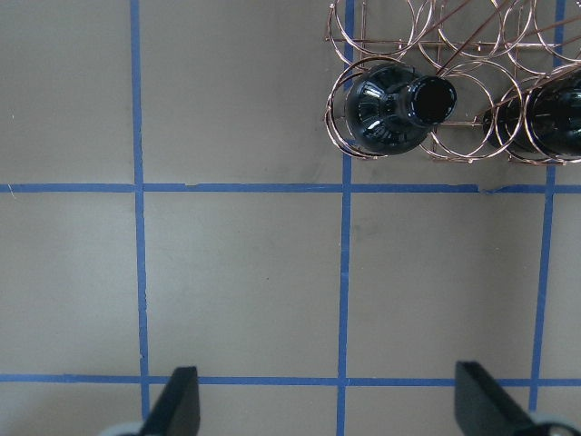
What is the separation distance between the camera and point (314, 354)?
517 millimetres

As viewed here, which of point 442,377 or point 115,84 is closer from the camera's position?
point 115,84

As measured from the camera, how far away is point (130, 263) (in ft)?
1.67

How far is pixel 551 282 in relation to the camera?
19.82 inches

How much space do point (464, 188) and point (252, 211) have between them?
0.814 ft

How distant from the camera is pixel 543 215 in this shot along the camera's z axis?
19.46 inches

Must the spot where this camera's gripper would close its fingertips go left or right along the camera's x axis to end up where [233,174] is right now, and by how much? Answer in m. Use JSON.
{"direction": "left", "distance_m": 0.080}

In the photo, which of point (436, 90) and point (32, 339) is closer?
point (436, 90)

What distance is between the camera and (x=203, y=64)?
18.87 inches

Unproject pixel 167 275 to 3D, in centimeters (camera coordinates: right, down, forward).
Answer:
(-15.0, 6.9, 50.9)

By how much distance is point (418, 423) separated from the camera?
0.53 metres

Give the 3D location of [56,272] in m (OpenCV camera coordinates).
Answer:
(-0.285, 0.066, 0.511)

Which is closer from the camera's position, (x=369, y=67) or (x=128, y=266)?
(x=369, y=67)

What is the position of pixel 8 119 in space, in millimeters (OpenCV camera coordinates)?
(-331, -115, 490)

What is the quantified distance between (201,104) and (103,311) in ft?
0.91

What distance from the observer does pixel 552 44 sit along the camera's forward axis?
1.551ft

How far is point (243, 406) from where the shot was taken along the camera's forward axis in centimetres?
52.6

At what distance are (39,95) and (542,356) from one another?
2.212ft

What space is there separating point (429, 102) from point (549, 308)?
1.305 feet

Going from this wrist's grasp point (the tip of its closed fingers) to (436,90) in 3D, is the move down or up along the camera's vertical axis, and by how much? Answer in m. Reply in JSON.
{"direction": "up", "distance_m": 0.128}

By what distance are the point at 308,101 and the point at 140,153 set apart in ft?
0.67

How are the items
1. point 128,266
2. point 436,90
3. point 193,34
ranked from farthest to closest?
point 128,266, point 193,34, point 436,90

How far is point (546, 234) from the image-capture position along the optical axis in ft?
1.63

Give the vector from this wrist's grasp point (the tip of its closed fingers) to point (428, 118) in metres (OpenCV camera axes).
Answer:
(0.065, -0.113, 0.077)

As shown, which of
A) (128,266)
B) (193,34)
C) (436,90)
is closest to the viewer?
(436,90)

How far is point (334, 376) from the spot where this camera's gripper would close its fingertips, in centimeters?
38.7

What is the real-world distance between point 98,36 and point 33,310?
0.34 metres
